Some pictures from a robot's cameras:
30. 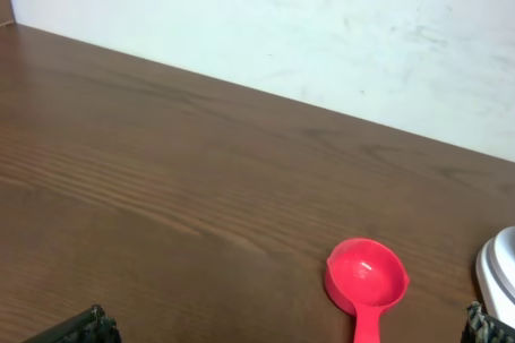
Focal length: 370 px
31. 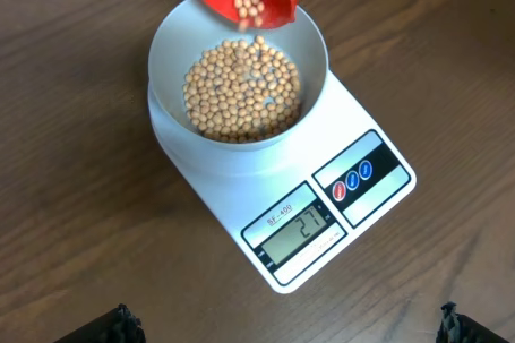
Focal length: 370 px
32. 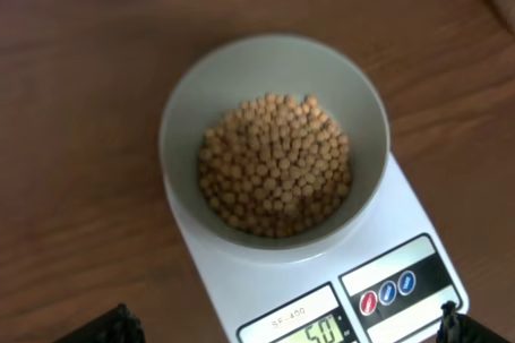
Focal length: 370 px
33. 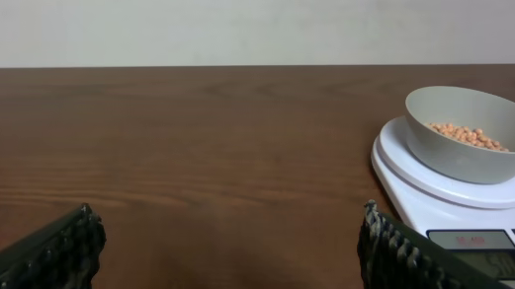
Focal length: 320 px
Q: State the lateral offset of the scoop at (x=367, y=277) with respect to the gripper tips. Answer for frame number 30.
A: 0.063 m right
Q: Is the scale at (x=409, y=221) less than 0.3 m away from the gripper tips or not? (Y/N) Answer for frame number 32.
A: Y
